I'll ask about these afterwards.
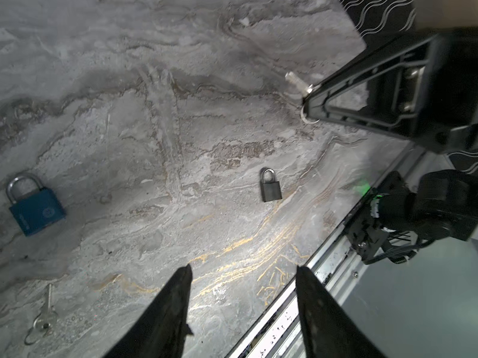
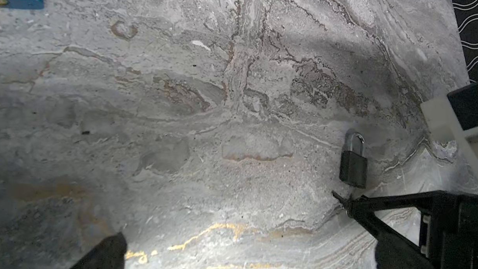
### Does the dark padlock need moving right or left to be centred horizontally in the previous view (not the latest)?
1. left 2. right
2

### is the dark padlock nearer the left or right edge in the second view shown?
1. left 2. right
2

